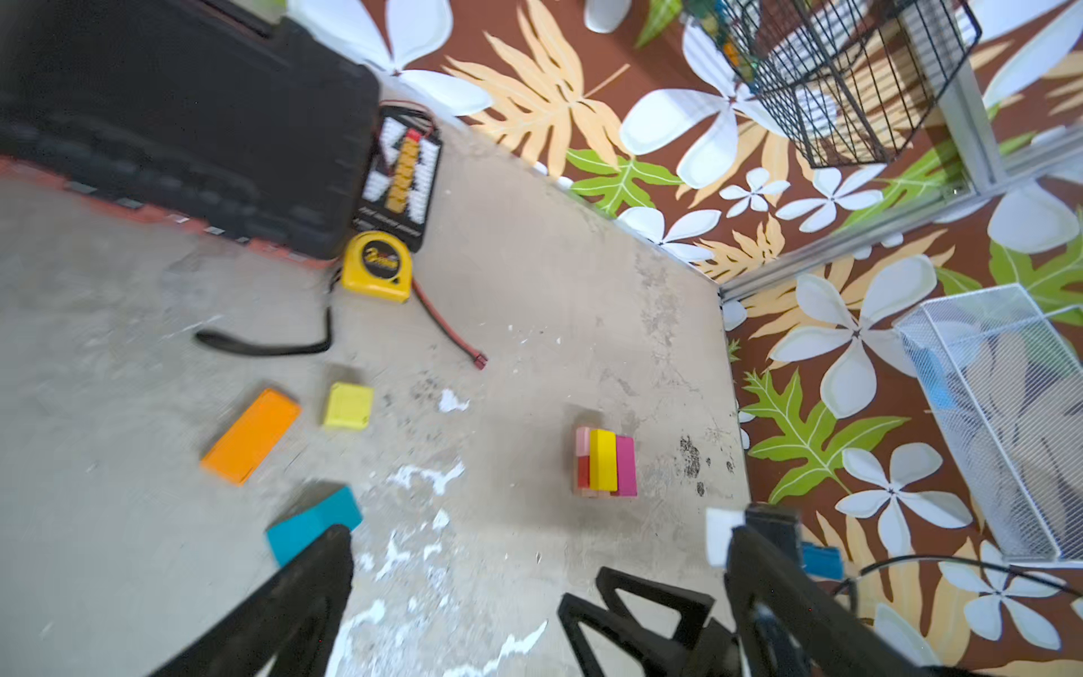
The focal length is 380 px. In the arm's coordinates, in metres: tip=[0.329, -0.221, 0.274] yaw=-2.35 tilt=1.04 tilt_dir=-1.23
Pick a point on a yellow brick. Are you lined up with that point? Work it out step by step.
Yellow brick: at (603, 440)
Spot straight below the gripper: (325, 529)
Error right in the picture: about 0.251 m
Error up in the picture: about 0.078 m
Picture right, in the arm's axes = (cos(yaw), sin(yaw)) = (cos(-2.35), sin(-2.35)) = (-0.703, -0.711)
Picture up, in the arm's axes = (-sin(yaw), cos(yaw)) = (0.711, -0.703)
Move = error right * picture right + error up * picture up = 0.251 * (-0.703, -0.711) + 0.078 * (0.711, -0.703) = (-0.121, -0.233) m
New position = tip + move = (0.329, -0.221) + (-0.121, -0.233) = (0.208, -0.454) m
Distance to move = sqrt((-0.121)^2 + (-0.233)^2) = 0.263 m
Lined up (within 0.02 m)? 0.263 >= 0.02, so no
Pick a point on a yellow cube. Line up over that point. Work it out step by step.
Yellow cube: at (351, 398)
Spot straight below the gripper: (325, 529)
Error right in the picture: about -0.005 m (as if seen from straight overhead; perspective puts the point's pixel right of the landing spot)
Error up in the picture: about 0.086 m
Picture right, in the arm's axes = (cos(yaw), sin(yaw)) = (cos(-2.35), sin(-2.35)) = (-0.703, -0.711)
Picture up, in the arm's axes = (-sin(yaw), cos(yaw)) = (0.711, -0.703)
Move = error right * picture right + error up * picture up = -0.005 * (-0.703, -0.711) + 0.086 * (0.711, -0.703) = (0.065, -0.057) m
New position = tip + move = (0.329, -0.221) + (0.065, -0.057) = (0.394, -0.278) m
Distance to move = sqrt(0.065^2 + (-0.057)^2) = 0.086 m
Lined up already (within 0.02 m)? 0.086 >= 0.02, so no
